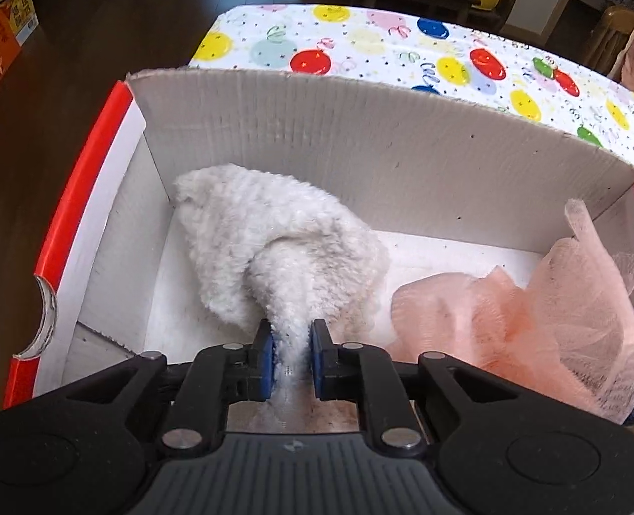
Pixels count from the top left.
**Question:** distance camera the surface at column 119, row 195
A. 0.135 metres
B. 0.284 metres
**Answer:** A

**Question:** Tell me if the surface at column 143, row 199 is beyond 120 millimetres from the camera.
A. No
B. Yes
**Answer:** B

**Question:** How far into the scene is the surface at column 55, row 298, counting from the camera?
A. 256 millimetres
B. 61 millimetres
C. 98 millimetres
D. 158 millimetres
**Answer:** C

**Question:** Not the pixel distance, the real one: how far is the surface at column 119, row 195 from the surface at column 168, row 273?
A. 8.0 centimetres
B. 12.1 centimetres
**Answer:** A

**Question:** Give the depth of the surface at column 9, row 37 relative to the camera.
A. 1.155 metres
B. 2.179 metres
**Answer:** A

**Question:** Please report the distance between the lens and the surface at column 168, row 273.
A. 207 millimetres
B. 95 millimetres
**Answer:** A

